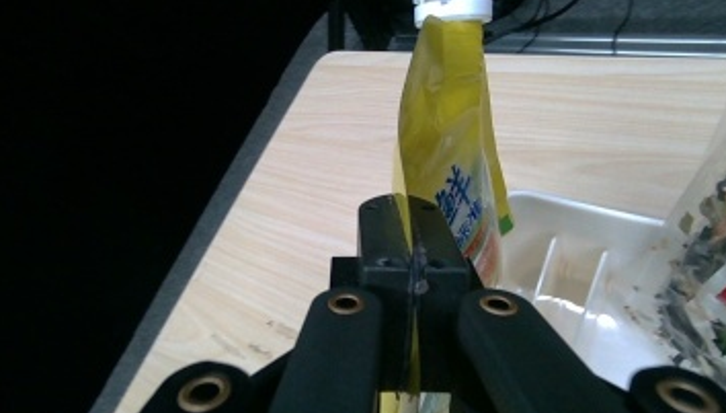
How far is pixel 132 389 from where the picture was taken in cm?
41.9

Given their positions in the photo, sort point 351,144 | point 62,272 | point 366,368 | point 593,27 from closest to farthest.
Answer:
1. point 366,368
2. point 351,144
3. point 62,272
4. point 593,27

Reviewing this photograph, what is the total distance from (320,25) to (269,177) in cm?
111.1

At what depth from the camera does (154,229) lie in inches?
44.88

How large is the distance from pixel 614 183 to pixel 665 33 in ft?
3.455

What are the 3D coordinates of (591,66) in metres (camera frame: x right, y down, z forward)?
(0.195, -0.119, 0.382)

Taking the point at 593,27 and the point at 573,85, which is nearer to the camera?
the point at 573,85

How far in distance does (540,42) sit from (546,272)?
3.879ft

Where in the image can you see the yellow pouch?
(450, 157)

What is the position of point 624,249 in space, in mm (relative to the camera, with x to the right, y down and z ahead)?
(139, 23, 241)

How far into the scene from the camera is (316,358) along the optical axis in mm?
62

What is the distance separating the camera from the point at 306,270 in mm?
402

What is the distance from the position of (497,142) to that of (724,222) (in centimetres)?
22.9

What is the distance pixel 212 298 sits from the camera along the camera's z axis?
16.96 inches

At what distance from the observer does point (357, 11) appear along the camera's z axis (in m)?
1.362

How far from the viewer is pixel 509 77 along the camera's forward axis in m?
0.413

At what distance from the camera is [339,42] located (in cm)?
131.8

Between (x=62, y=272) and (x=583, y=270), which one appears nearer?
(x=583, y=270)
